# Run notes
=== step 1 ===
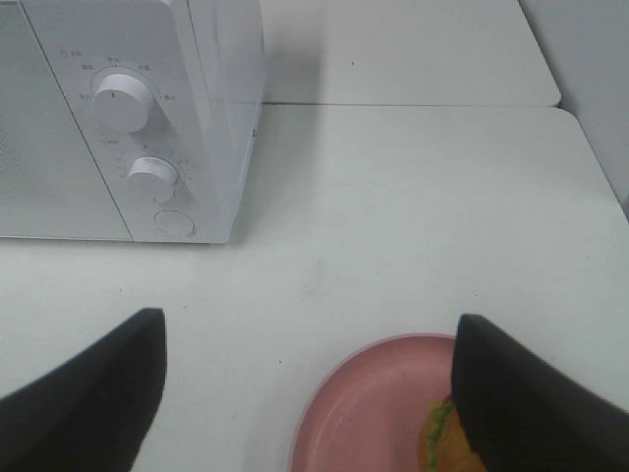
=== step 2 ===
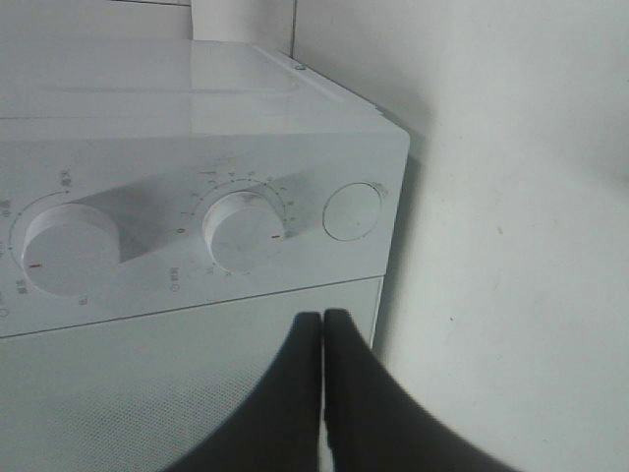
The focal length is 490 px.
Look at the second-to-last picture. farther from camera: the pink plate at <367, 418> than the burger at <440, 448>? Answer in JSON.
{"result": true}
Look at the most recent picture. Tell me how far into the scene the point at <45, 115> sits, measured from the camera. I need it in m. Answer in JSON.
{"result_m": 0.222}
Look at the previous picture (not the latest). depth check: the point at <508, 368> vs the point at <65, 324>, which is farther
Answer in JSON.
{"result": "point at <65, 324>"}
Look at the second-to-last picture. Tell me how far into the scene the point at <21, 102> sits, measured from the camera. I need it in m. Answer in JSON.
{"result_m": 0.355}
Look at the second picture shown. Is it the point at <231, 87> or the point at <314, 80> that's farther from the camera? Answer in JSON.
{"result": "point at <314, 80>"}
